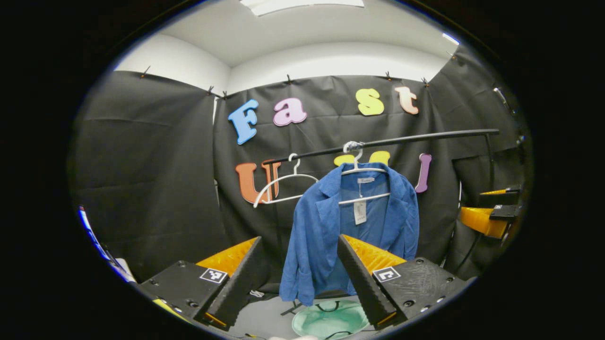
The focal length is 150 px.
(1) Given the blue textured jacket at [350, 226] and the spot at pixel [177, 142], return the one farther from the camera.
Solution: the spot at pixel [177, 142]
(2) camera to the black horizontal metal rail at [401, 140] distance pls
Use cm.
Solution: 31.0 centimetres
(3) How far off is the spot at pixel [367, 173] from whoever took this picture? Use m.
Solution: 0.411 metres
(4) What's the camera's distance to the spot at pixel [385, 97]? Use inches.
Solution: 30.4 inches
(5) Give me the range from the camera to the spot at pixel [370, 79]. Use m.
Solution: 0.795 metres
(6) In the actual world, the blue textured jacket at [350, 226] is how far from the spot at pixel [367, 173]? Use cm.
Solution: 19.4 centimetres
